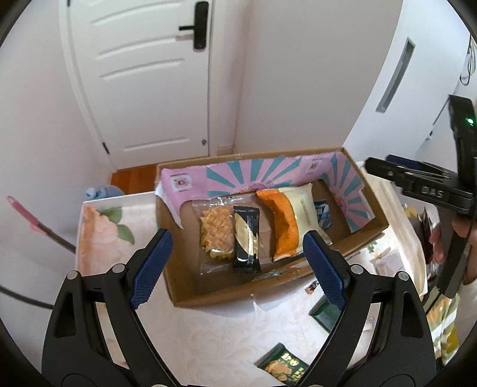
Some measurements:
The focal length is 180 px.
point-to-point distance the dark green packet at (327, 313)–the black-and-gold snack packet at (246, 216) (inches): 8
